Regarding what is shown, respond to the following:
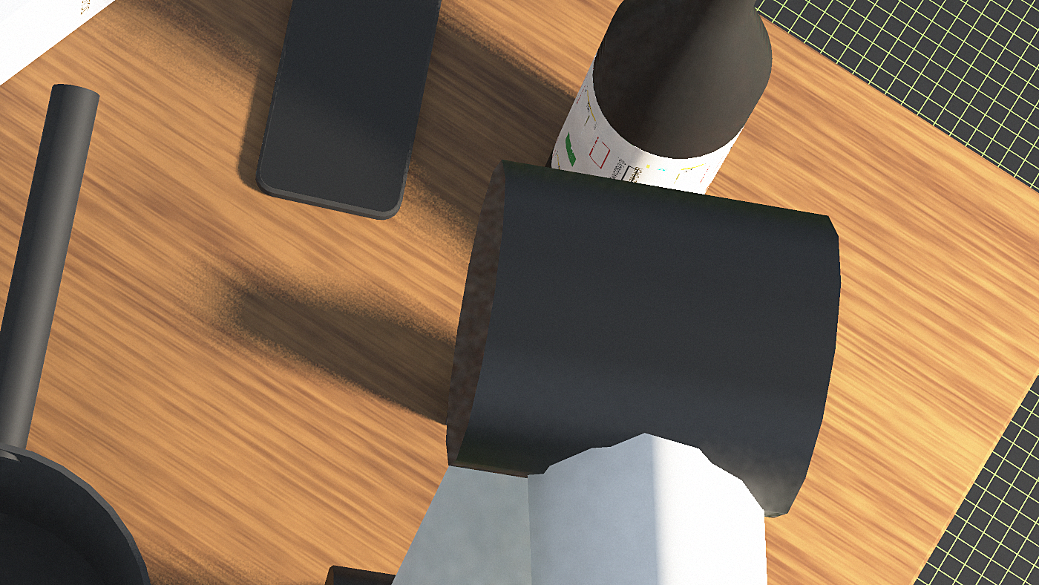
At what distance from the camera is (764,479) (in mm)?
1034

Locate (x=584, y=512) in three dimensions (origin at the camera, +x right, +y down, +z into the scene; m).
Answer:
(0.020, 0.067, 1.028)

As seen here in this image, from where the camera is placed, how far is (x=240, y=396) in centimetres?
163.3

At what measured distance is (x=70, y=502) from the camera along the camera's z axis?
153.4cm

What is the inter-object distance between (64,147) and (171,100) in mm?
153

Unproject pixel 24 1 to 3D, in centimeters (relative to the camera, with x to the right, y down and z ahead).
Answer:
(-23.4, -13.8, 160.2)

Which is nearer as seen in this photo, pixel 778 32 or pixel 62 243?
pixel 62 243

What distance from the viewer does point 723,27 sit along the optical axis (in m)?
1.466

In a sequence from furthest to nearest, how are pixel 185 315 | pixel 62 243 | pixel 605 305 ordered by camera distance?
pixel 185 315, pixel 62 243, pixel 605 305

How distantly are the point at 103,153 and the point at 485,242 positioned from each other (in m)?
0.637

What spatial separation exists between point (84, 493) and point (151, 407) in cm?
11.9

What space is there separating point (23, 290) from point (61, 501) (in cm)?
9.9

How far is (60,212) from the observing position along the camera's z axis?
1529 mm

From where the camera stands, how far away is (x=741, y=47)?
1.487 metres

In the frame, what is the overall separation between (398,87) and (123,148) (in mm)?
140

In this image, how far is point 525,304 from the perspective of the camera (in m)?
1.009

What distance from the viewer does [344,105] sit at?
1.684 m

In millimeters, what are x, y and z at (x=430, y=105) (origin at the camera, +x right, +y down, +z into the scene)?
(-45, -94, 1701)

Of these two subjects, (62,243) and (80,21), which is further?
(80,21)

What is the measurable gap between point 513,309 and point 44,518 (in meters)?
0.617

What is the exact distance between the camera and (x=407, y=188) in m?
1.683

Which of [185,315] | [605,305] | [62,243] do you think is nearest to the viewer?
[605,305]
